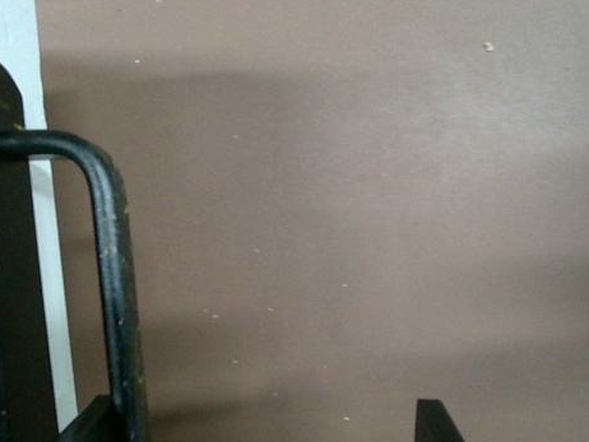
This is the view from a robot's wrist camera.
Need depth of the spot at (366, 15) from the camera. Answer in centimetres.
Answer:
29.5 centimetres
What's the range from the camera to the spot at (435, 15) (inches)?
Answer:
11.7 inches
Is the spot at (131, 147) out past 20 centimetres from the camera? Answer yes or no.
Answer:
Yes
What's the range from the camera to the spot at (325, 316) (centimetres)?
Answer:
29.2 centimetres
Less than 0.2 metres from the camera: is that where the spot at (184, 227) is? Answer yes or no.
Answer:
No
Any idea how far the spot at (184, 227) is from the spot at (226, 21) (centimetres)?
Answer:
12.3 centimetres
